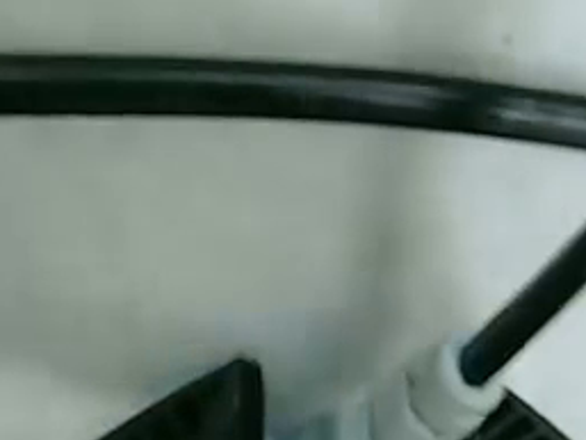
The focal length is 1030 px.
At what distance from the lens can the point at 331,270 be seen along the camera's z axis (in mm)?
112

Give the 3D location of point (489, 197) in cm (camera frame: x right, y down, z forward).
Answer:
(2.0, -0.2, 10.5)

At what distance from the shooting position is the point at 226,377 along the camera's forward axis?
0.12 m

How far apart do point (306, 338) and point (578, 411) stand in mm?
36

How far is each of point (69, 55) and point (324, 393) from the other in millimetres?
51

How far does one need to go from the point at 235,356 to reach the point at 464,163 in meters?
0.04

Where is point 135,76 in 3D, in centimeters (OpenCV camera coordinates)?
(-1.4, -1.3, 9.4)

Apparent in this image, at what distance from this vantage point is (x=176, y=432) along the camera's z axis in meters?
0.11

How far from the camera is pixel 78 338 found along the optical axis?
0.12 m

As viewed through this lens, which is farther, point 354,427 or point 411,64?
point 354,427

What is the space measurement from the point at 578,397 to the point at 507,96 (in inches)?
1.80

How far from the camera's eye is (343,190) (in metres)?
0.10

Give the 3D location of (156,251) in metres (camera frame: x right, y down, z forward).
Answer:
(-0.015, 0.003, 0.110)

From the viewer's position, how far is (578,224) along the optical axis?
0.11 m

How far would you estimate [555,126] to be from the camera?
0.318ft

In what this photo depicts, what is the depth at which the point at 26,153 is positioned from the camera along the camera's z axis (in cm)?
10.2

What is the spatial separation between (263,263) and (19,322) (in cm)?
2.9

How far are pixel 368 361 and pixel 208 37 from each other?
4.5 centimetres

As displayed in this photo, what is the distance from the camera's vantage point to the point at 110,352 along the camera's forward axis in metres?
0.12
